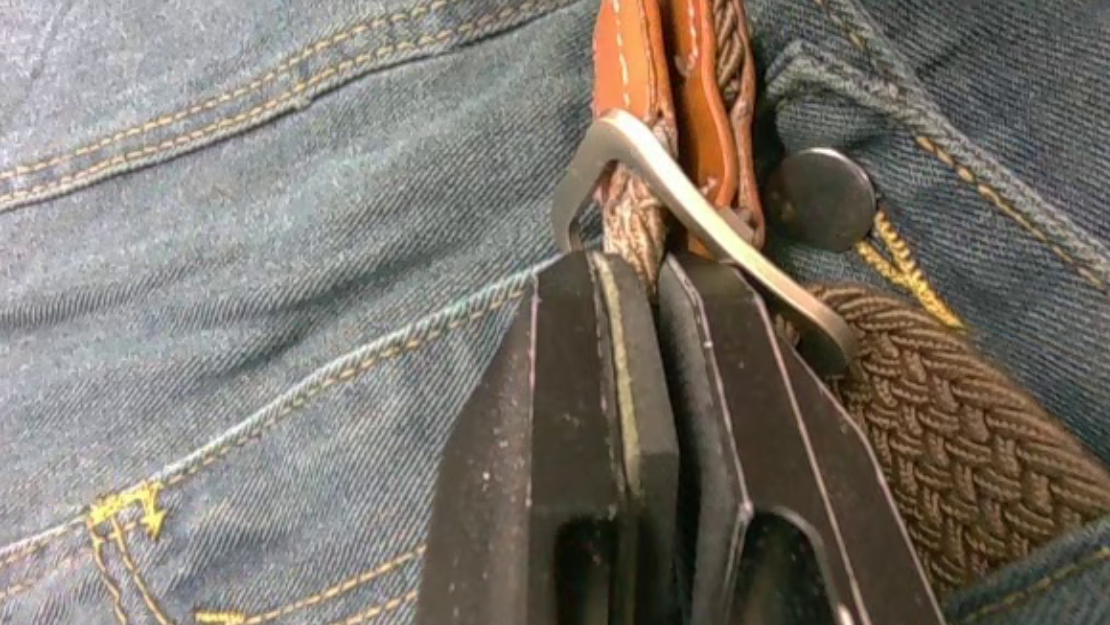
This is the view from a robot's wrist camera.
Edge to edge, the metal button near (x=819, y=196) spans 1.5 cm.
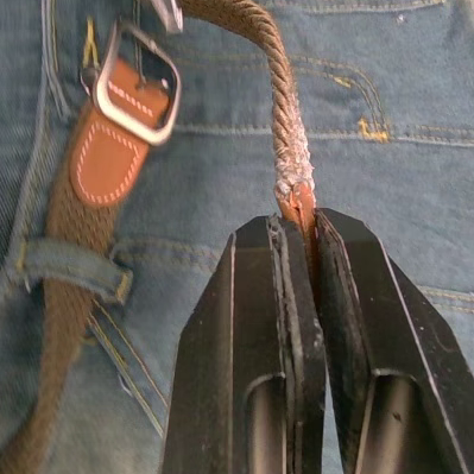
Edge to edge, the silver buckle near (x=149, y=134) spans 3.6 cm.
